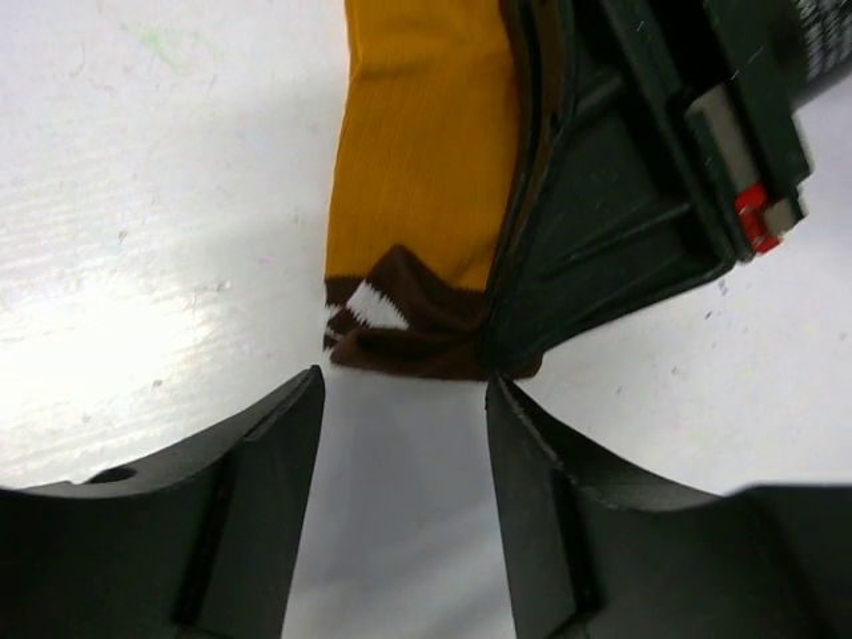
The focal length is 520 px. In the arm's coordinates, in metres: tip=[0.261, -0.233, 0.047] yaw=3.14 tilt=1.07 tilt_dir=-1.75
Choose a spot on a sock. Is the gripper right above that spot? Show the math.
Sock: at (424, 169)
Going straight down, the gripper lands at: (375, 388)
Error right in the image ≈ 0.014 m
Error up in the image ≈ 0.080 m
Image right, in the arm's axes = (cos(yaw), sin(yaw)) = (cos(3.14), sin(3.14)) = (-1.000, 0.002)
Image up, in the arm's axes = (-sin(yaw), cos(yaw)) = (-0.002, -1.000)
Move = error right · image right + error up · image up = 0.014 · (-1.000, 0.002) + 0.080 · (-0.002, -1.000) = (-0.014, -0.080) m
Target = tip + move = (0.261, -0.233) + (-0.014, -0.080) = (0.247, -0.313) m
Length of the move = √((-0.014)² + (-0.080)²) = 0.081 m
Lined up (within 0.02 m)? 0.081 ≥ 0.02, so no
